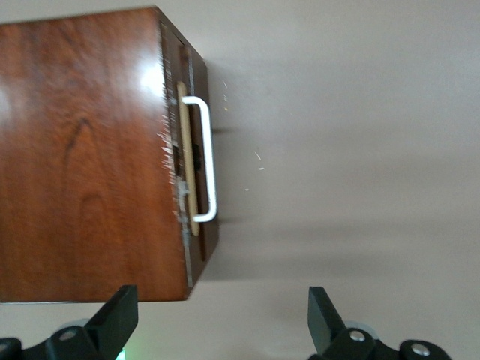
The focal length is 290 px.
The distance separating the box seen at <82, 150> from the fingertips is 27 centimetres.
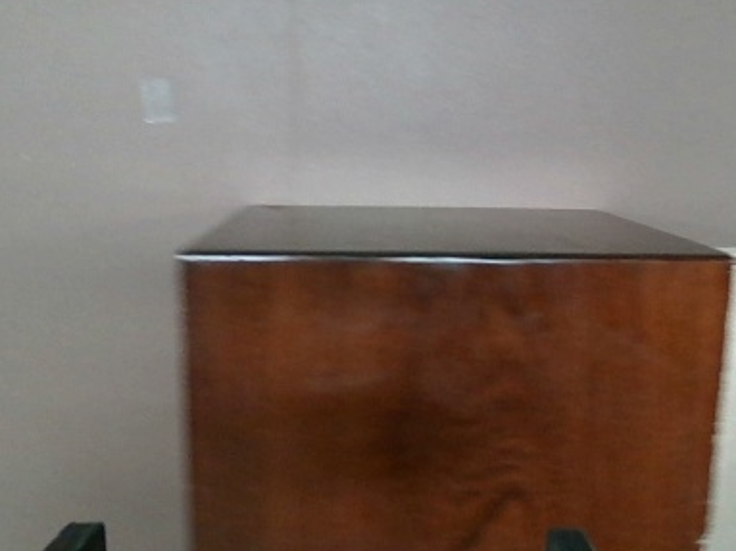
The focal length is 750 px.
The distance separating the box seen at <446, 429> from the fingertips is 19 centimetres.
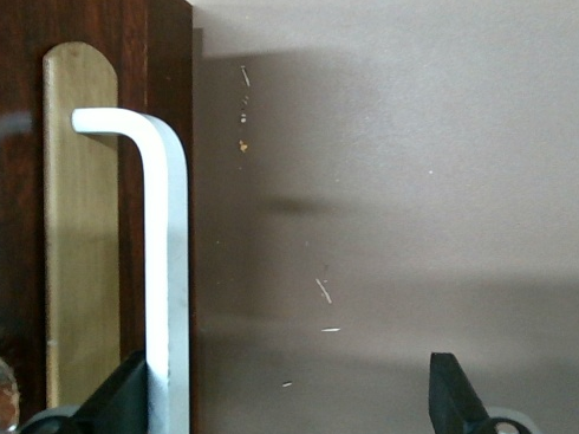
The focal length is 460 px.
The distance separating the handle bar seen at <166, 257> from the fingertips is 6 centimetres.
